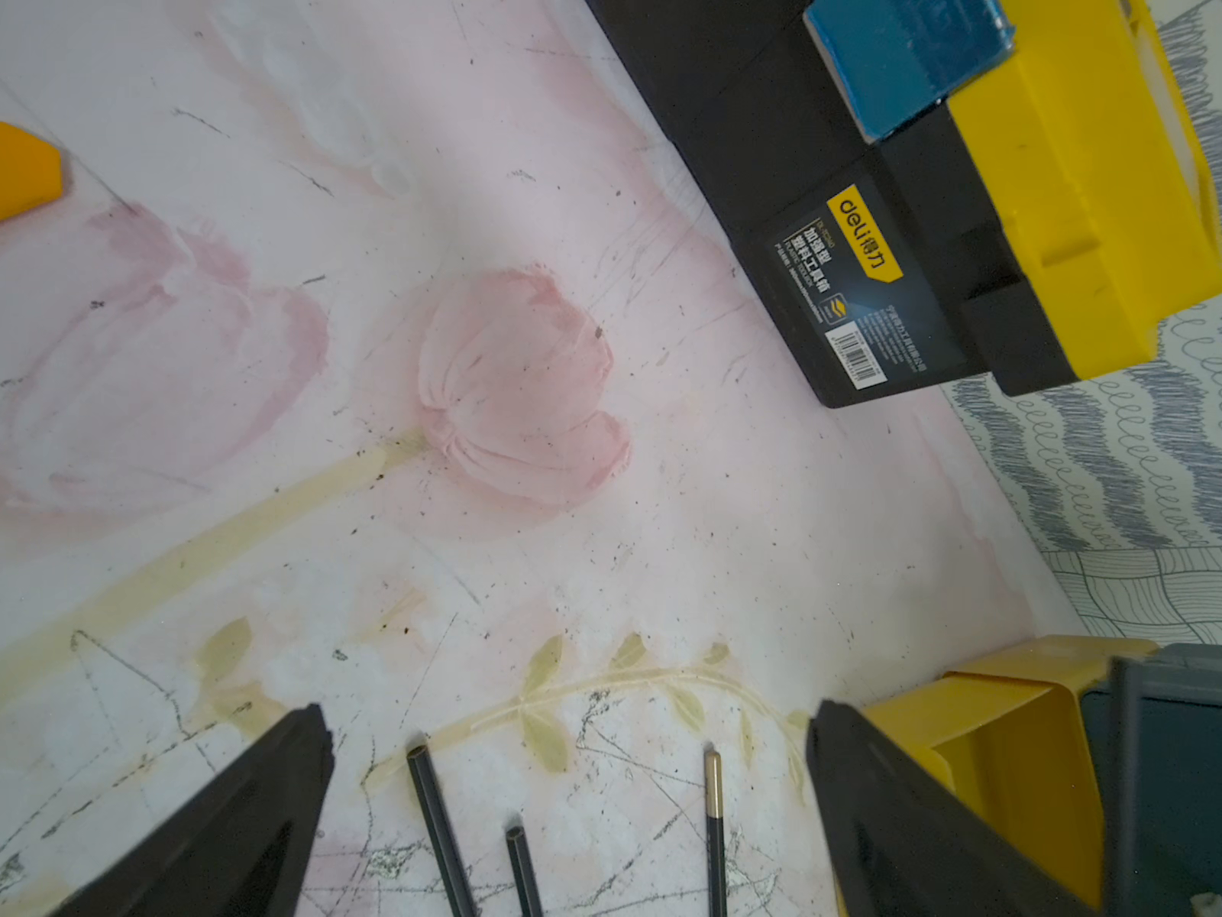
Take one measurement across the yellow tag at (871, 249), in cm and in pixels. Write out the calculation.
Real size ≈ 5.4 cm
Opposite edges: (840, 192), (889, 282)
Size in the image = sqrt((889 - 840)^2 + (282 - 192)^2) = 102 px
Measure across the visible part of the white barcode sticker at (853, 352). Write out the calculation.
Real size ≈ 4.0 cm
Opposite edges: (839, 327), (872, 384)
Size in the image = sqrt((872 - 839)^2 + (384 - 327)^2) = 66 px
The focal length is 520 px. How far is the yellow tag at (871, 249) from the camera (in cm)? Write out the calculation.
Depth = focal length * real size / size in the image = 520 * 5.4 / 102 = 27.5 cm
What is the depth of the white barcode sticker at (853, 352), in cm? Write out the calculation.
Depth = focal length * real size / size in the image = 520 * 4.0 / 66 = 31.5 cm
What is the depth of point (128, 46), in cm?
18.0
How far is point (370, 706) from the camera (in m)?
0.18
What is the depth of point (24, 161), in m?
0.15
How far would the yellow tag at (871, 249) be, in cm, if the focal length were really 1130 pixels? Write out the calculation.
Depth = focal length * real size / size in the image = 1130 * 5.4 / 102 = 59.8 cm
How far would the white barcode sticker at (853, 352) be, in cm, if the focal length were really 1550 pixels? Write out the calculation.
Depth = focal length * real size / size in the image = 1550 * 4.0 / 66 = 93.9 cm
